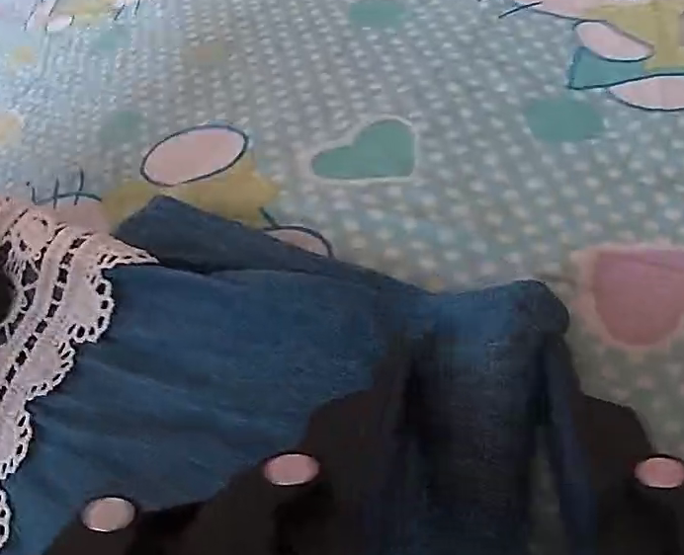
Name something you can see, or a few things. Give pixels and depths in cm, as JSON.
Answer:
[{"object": "pants", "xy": [241, 377], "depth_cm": 11.5}]

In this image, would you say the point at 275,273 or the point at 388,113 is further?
the point at 388,113

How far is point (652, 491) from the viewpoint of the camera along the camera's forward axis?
0.068 metres

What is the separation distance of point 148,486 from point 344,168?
0.332 ft

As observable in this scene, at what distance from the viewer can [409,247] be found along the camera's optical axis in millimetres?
152

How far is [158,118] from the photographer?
0.204 m

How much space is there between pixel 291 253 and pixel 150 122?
3.94 inches

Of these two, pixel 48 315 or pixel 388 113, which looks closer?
pixel 48 315

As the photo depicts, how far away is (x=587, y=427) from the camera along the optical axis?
0.278 feet

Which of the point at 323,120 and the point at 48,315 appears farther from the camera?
the point at 323,120

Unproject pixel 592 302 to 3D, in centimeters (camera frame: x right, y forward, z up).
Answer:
(5.8, 13.2, -0.7)

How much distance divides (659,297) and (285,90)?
0.434 feet

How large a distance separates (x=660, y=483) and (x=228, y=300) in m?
0.086

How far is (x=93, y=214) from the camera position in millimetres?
188

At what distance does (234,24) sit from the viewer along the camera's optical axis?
222 mm

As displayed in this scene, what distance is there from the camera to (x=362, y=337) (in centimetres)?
11.4

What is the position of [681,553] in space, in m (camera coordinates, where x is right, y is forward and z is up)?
(0.037, 0.057, -0.033)

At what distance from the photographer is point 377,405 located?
0.300 feet
